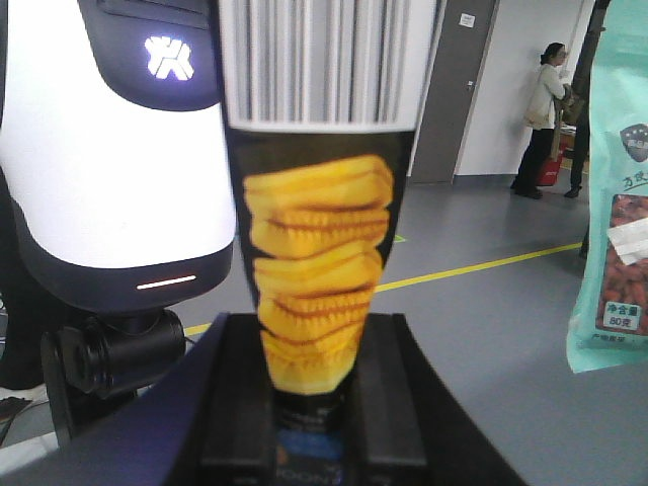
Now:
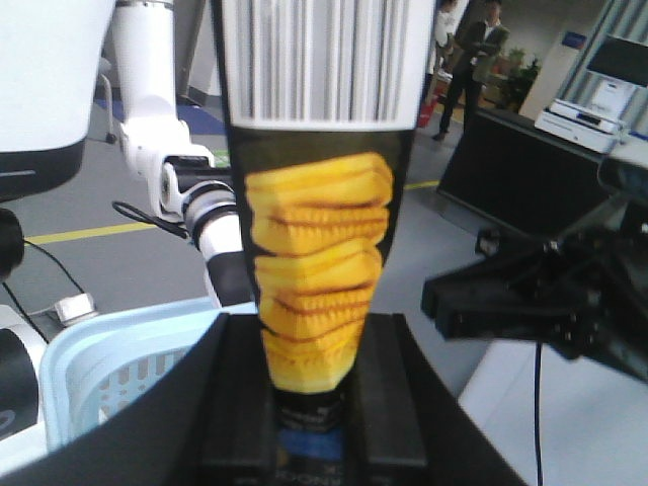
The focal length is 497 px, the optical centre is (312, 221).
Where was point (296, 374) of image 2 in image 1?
moved
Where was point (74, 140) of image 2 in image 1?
[227, 243]
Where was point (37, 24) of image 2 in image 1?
[196, 151]
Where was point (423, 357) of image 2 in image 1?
on the gripper
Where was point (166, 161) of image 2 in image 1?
hidden
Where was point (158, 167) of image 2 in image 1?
hidden
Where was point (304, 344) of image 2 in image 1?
moved
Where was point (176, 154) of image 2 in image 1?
hidden
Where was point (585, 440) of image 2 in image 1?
out of view
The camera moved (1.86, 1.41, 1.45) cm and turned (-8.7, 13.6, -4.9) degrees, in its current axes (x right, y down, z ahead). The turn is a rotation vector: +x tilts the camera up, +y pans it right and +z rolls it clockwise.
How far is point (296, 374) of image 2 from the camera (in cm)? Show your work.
In image 1: it moved, so can't triangulate
Depth by eye: about 9.1 cm
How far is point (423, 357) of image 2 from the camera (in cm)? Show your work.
In image 1: it moves with the camera, so can't triangulate
Depth by eye: about 9.8 cm
